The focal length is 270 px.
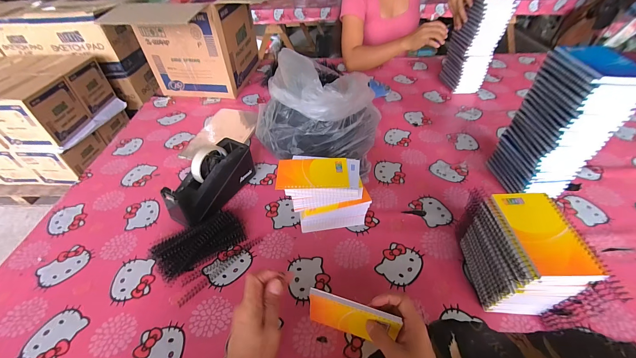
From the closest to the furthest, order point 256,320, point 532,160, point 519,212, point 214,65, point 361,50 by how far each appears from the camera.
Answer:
1. point 256,320
2. point 519,212
3. point 532,160
4. point 214,65
5. point 361,50

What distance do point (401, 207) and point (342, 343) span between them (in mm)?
306

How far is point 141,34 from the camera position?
34.16 inches

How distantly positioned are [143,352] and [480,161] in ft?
2.682

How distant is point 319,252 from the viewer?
20.88 inches

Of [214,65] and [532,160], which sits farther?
[214,65]

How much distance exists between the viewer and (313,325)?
438 millimetres

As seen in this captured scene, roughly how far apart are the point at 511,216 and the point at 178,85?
1.067 metres

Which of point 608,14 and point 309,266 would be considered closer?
point 309,266

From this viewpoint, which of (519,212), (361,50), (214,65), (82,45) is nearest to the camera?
(519,212)

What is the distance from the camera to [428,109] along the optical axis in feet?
2.934

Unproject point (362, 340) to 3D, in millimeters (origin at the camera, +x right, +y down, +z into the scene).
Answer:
(69, 252, 421)

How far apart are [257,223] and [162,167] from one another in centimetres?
34.7

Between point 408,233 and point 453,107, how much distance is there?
0.563m

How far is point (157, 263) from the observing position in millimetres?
505

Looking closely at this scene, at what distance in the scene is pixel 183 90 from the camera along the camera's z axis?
100.2 centimetres

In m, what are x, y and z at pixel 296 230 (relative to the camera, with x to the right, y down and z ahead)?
(-0.044, 0.108, 0.568)

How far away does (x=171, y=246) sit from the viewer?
505 mm

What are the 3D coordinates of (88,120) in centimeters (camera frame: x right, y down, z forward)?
(-157.9, -40.2, 185.7)

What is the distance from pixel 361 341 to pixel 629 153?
886 mm

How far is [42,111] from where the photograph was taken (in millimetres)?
1555

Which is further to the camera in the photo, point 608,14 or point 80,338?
point 608,14

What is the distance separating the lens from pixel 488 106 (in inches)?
35.40
